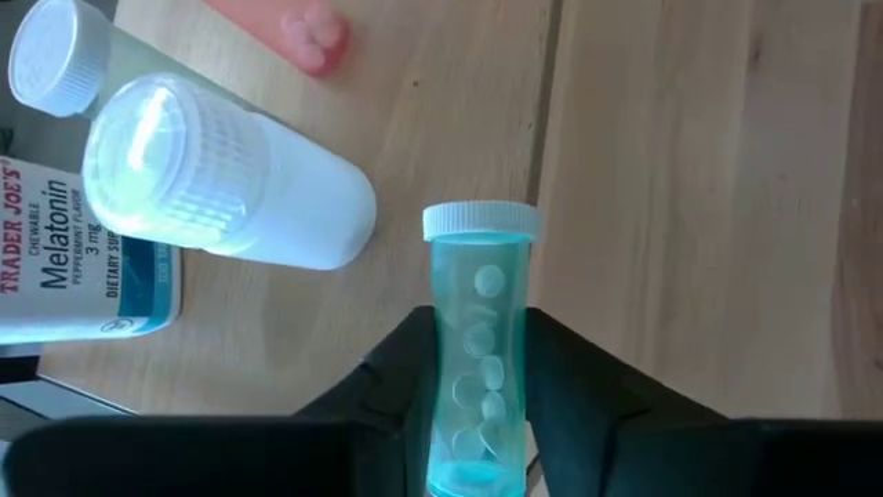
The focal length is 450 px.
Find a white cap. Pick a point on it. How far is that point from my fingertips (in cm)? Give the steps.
Where the fingertips would meet: pixel (485, 330), depth ≈ 11.0 cm
White cap: pixel (494, 218), depth ≈ 8.9 cm
Forward = object depth − fingertip depth = 8.9 − 11.0 = -2.1 cm
Right of the fingertips ≈ 0.0 cm
Down from the fingertips ≈ -2.6 cm
Distance = √(forward² + right² + down²) = √((-2.1)² + 0.0² + (-2.6)²) = 3.3 cm
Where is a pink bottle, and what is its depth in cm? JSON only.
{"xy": [298, 26], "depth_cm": 13.0}
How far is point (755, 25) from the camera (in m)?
0.228
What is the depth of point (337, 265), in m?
0.127
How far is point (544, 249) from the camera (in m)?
0.257
